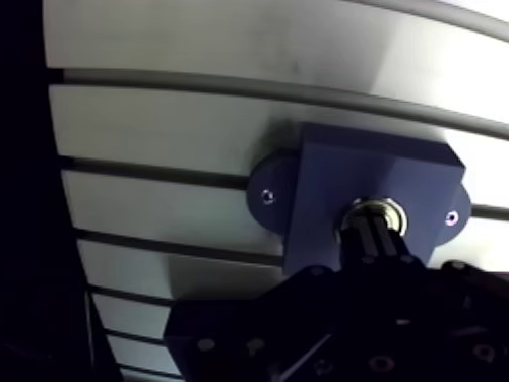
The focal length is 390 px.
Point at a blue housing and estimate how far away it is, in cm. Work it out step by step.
Location: (329, 193)
Edge pixels: (247, 204), (462, 183)
Apparent size = sqrt((462 - 247)^2 + (204 - 183)^2) = 216 px
True size: about 10.3 cm
Depth = focal length * true size / apparent size = 390 * 10.3 / 216 = 18.6 cm
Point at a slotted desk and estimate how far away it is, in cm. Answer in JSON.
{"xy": [176, 111], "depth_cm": 17.5}
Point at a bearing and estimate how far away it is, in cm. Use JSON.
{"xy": [378, 215], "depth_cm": 17.3}
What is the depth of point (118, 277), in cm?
23.4
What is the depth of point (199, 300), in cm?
24.3
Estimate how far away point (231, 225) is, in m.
0.211
